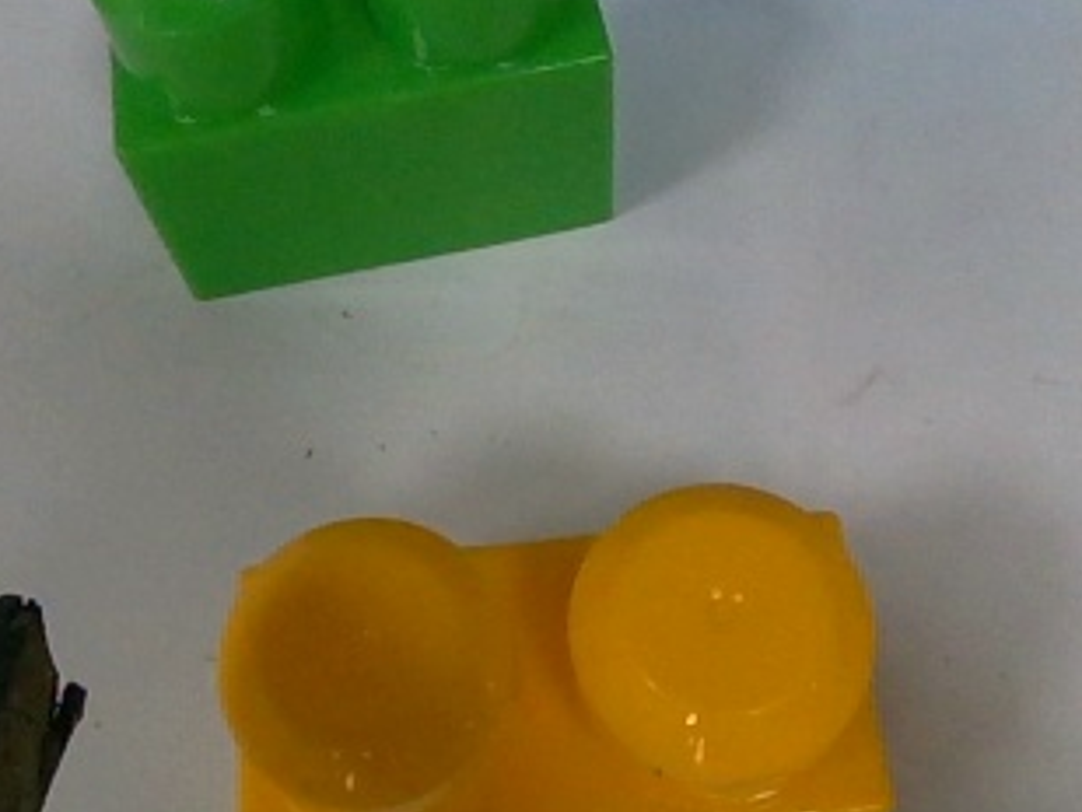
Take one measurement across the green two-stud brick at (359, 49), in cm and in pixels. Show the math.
Real span ≈ 6.0 cm
Edges: (114, 98), (595, 4)
Apparent span = √((595 − 114)² + (98 − 4)²) = 490 px
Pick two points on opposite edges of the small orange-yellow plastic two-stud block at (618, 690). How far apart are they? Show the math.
Real span ≈ 5.5 cm
Edges: (232, 727), (873, 666)
Apparent span = √((873 − 232)² + (727 − 666)²) = 644 px
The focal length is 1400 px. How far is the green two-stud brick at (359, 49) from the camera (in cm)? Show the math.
Distance from the camera = focal length × real span / apparent span = 1400 × 6.0 / 490 = 17.1 cm
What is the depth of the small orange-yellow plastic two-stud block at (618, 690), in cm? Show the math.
Distance from the camera = focal length × real span / apparent span = 1400 × 5.5 / 644 = 12.0 cm
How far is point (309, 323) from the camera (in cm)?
20.2
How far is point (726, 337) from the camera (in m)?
0.196
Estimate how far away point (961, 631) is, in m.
0.175
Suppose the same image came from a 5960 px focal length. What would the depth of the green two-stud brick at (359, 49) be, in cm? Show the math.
Distance from the camera = focal length × real span / apparent span = 5960 × 6.0 / 490 = 73.0 cm
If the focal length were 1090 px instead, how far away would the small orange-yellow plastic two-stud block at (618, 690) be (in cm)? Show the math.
Distance from the camera = focal length × real span / apparent span = 1090 × 5.5 / 644 = 9.3 cm
